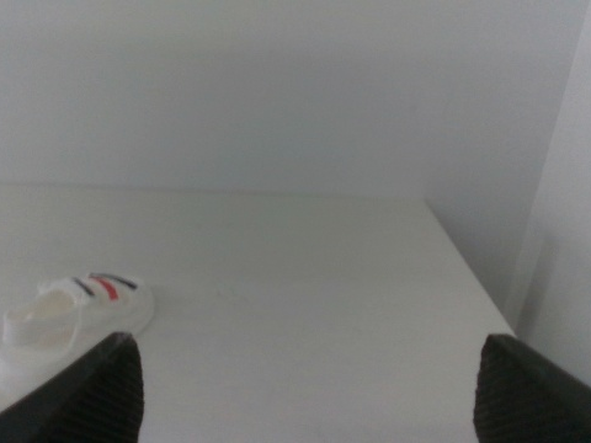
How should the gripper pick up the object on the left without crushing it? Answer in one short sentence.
Grip it gently by one edge and lift slowly, since it looks soft.
camera to the white sneaker @ 68,327 distance pls
A rough figure will do. Spell it out.
Fifteen inches.
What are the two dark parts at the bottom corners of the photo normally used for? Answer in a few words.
Gripping and holding objects
The table @ 309,271 — depth? A rough figure will do. Spell it out.
Twenty inches.
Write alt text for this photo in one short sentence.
A white shoe with dark and red stripes lies on a pale flat surface in front of plain walls, with dark gripper tips in the lower corners.
